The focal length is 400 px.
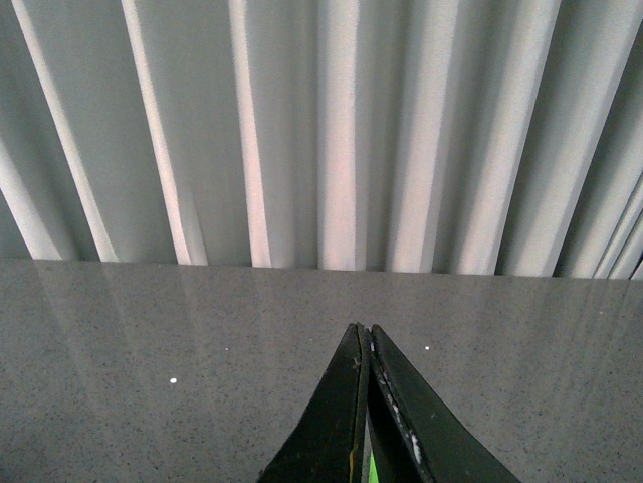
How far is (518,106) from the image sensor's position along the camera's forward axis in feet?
1.606

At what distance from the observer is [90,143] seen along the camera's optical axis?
56.2 centimetres

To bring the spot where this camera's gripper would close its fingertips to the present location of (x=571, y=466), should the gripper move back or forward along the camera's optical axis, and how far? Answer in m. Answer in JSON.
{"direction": "forward", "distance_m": 0.257}

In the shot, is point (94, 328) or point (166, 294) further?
point (166, 294)

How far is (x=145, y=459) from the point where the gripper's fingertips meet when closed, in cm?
35.9

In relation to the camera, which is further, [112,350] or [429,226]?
[429,226]

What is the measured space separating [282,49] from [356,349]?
50.5cm

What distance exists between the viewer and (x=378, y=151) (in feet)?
1.893

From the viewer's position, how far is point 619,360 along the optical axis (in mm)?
471

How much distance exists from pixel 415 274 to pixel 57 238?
60.4 cm

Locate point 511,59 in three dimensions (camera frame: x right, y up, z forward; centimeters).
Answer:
(22.7, 22.2, 47.3)

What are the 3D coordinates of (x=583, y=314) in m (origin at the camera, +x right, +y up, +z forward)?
(0.362, -0.094, 0.549)

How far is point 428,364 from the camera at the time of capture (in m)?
0.467

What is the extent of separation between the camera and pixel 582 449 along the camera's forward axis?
37.1 centimetres

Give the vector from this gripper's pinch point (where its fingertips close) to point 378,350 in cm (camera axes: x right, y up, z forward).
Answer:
(0.4, 0.0, -1.5)

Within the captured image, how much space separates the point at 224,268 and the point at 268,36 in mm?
353

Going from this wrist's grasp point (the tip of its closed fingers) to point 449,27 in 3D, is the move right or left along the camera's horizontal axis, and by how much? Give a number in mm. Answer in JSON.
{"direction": "right", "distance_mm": 140}

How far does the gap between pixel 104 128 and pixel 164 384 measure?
36.9 centimetres

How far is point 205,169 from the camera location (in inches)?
23.55

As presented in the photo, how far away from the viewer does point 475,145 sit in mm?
560

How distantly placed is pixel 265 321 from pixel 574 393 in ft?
1.212

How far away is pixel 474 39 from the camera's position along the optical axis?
0.492 m

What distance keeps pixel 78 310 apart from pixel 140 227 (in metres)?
0.165

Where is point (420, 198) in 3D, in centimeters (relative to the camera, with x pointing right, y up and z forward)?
(14.1, 6.8, 57.2)

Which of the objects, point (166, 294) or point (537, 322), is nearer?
point (537, 322)
